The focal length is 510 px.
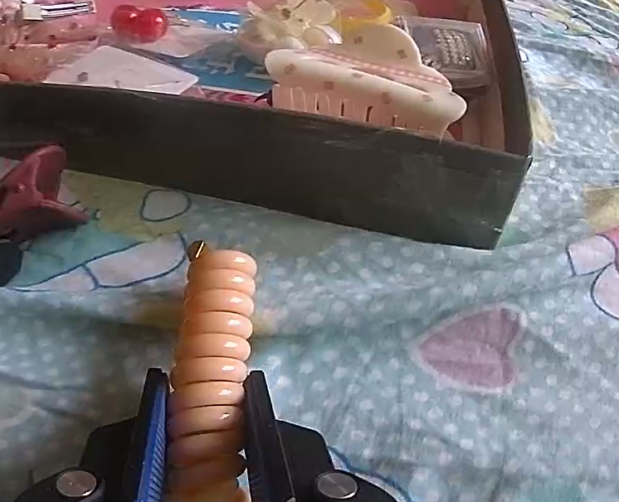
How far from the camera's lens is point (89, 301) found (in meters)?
0.14

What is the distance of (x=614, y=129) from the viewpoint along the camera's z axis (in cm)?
21.0

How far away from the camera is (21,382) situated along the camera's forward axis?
0.396 feet

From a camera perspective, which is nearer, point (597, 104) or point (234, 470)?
point (234, 470)

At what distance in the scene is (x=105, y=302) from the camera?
0.454 ft

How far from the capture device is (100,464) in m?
0.08

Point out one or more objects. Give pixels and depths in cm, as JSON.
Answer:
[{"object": "box", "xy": [209, 148], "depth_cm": 15.2}, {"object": "orange spiral hair clip", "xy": [213, 345], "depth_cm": 11.1}]

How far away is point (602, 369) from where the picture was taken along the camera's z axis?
0.424 ft

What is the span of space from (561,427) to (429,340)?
0.150ft

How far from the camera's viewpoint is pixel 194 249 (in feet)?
0.50

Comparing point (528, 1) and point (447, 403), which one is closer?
point (447, 403)

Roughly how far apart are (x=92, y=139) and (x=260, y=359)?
0.10 meters

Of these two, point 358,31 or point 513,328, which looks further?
point 358,31

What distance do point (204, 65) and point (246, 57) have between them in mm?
21

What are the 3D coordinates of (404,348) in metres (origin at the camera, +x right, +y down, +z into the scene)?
(0.027, 0.026, 0.137)

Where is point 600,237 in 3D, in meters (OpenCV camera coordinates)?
(0.101, -0.005, 0.154)

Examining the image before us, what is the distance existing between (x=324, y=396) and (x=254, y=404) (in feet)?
0.10

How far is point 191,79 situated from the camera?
0.20 meters
